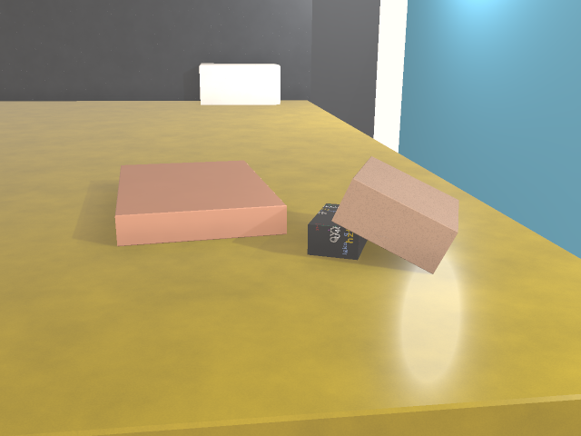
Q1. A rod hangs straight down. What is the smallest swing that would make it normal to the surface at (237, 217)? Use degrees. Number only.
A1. 90

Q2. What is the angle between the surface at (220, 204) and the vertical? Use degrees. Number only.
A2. 89

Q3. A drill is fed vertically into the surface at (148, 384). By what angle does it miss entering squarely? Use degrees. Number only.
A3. 0

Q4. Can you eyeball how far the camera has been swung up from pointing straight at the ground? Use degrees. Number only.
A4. 73

